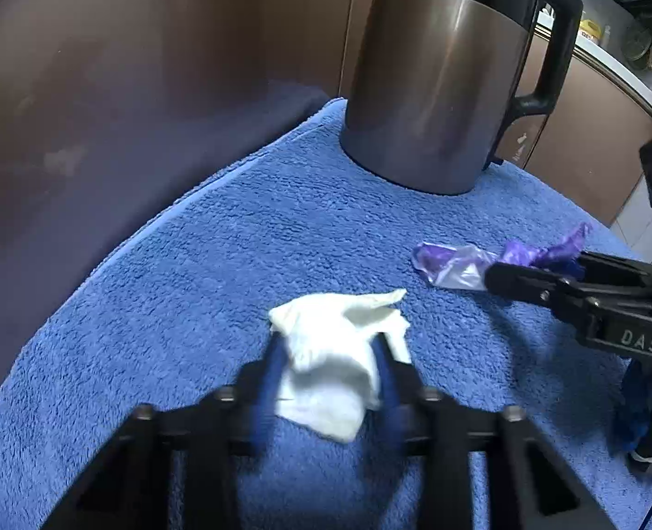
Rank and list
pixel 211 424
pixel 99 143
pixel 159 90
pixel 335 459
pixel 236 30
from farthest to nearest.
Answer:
pixel 236 30
pixel 159 90
pixel 99 143
pixel 335 459
pixel 211 424

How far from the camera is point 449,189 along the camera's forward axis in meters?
0.229

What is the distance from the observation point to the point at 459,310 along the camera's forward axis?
150 mm

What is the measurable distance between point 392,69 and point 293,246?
0.491 ft

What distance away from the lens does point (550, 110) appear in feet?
0.604

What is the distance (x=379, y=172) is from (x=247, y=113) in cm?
13.4

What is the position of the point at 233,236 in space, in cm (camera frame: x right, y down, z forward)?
(-5.7, -1.8, 16.9)

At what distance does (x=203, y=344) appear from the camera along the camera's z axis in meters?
0.124

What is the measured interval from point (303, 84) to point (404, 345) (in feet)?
0.971

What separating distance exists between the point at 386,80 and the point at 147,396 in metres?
0.249

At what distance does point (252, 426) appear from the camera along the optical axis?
71 millimetres

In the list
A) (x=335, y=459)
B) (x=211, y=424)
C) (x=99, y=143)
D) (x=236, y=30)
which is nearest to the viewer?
(x=211, y=424)

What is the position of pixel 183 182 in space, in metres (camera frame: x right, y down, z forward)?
(-0.117, -0.067, 0.206)

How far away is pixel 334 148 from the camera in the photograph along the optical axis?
0.822 ft

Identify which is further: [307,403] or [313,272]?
[313,272]

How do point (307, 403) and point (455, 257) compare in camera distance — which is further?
point (455, 257)

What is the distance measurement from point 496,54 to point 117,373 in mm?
316

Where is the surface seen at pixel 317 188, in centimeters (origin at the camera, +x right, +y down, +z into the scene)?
(-0.7, -5.7, 20.8)

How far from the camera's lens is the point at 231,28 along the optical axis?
0.156m

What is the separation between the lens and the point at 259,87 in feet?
0.740

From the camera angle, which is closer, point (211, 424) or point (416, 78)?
point (211, 424)

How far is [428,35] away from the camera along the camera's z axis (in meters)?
0.139

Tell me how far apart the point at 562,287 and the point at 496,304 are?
0.057 meters
